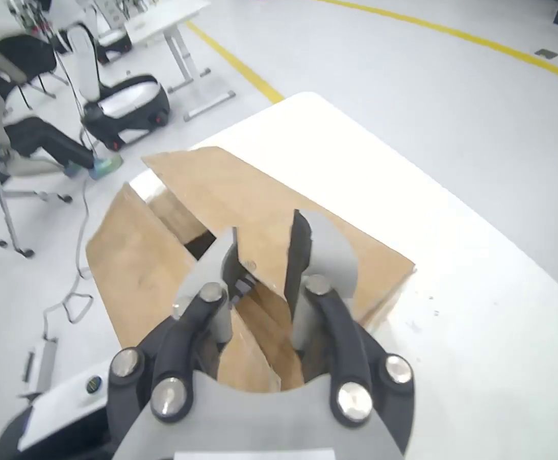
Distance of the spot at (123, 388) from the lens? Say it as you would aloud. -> six centimetres
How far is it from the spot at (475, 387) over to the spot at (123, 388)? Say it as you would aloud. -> thirty-six centimetres
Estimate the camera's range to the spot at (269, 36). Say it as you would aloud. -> two hundred fifty-five centimetres
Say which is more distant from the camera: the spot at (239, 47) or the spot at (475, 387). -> the spot at (239, 47)
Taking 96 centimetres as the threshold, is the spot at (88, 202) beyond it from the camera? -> yep
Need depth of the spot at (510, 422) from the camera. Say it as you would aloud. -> twenty-four centimetres
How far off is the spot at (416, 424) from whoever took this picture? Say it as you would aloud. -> twenty-six centimetres
